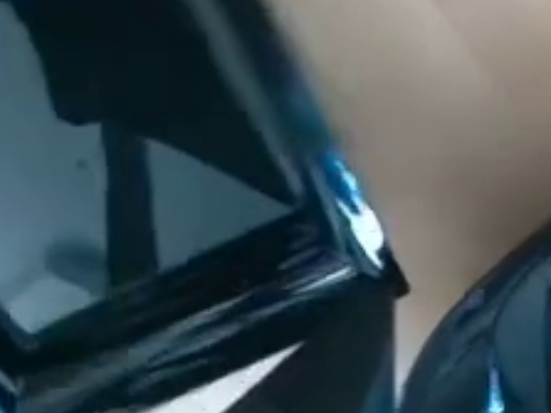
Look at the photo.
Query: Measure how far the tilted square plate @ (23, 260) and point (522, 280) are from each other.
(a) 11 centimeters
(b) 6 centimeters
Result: (b)
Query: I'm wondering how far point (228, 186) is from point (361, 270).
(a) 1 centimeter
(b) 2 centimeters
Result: (b)
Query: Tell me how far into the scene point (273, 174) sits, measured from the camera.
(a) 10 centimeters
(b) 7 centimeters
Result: (a)
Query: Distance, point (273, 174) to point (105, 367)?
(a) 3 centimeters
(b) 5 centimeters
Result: (a)
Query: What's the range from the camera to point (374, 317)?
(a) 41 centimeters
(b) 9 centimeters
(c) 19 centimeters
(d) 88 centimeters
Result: (b)
